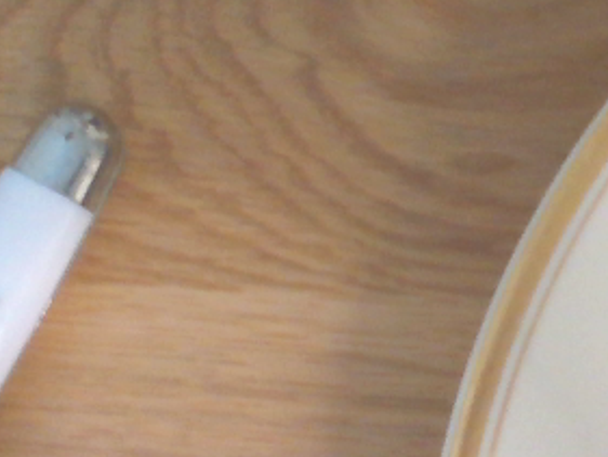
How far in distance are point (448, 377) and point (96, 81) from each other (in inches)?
2.71

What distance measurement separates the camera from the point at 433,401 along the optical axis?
19.2cm

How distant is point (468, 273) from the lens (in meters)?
0.19

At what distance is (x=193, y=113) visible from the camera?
19.8 cm

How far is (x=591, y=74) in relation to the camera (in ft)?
0.64

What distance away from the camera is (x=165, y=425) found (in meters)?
0.19

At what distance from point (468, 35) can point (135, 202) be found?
0.06 m

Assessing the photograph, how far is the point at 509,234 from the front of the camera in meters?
0.19

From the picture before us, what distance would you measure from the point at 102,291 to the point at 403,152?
49 millimetres

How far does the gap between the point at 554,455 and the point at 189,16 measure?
84mm

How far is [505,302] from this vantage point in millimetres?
178

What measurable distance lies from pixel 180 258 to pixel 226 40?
3.4 cm

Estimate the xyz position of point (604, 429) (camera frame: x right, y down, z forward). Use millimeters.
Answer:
(40, 27, 175)

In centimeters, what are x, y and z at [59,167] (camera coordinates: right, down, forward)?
(-3.4, -0.8, 18.2)

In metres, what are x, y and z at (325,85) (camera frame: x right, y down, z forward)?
(0.003, -0.021, 0.197)

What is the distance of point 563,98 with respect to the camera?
196mm

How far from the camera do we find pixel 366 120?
0.20 metres
